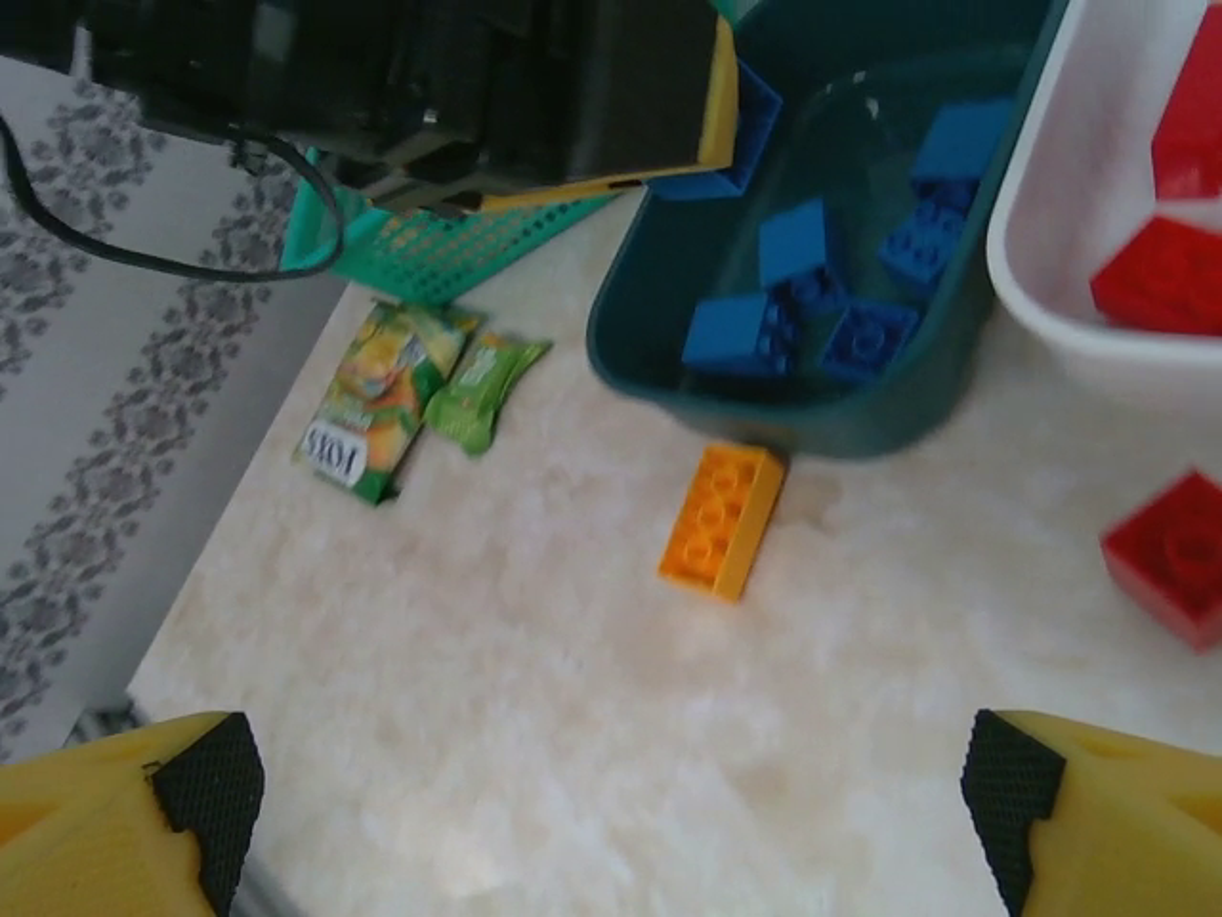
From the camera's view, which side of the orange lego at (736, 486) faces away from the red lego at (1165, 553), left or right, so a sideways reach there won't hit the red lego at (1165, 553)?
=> left
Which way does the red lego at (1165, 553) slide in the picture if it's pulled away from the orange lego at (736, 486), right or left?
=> right
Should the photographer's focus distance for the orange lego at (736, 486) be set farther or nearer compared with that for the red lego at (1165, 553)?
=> farther
